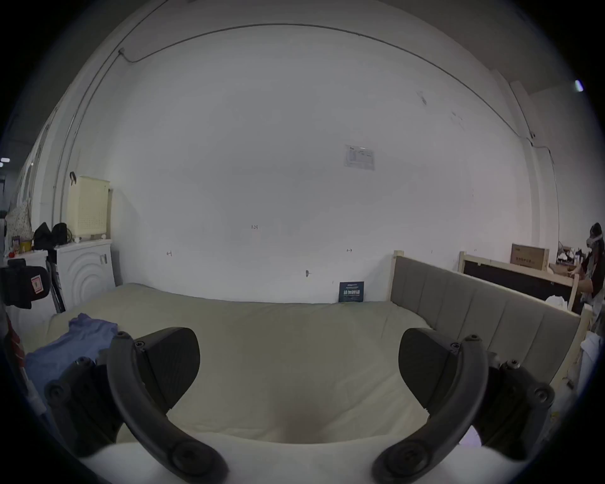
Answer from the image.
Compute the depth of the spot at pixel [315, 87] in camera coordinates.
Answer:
100.9 centimeters
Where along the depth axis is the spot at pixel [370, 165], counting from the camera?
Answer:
109.8 centimeters
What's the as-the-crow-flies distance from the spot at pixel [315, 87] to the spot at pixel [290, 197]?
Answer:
90.4 centimeters
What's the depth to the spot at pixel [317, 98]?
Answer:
102.1 centimeters
